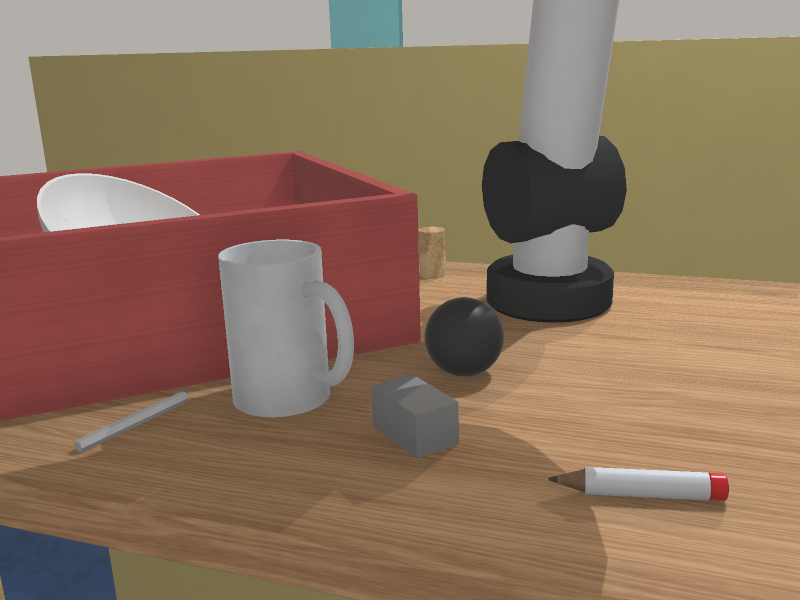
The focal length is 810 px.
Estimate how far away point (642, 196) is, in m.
1.068
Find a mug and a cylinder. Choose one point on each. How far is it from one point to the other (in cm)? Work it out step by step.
Mug: at (281, 327), depth ≈ 51.3 cm
Cylinder: at (432, 252), depth ≈ 81.4 cm
Gap across the image ≈ 12.6 cm
Depth gap = 81.4 - 51.3 = 30.1 cm
Distance = √(gap across the image² + depth gap²) = √(12.6² + 30.1²) = 32.6 cm
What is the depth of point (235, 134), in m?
1.238
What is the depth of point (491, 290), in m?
0.717
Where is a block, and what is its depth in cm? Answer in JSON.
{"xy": [415, 415], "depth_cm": 46.5}
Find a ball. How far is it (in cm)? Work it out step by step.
Pixel: (464, 336)
Opposite edges: (464, 297), (464, 376)
Apparent size = 376 - 297 = 79 px
Actual size ≈ 5.5 cm
Distance from the camera = focal length · actual size / apparent size = 810 · 5.5 / 79 = 56.4 cm
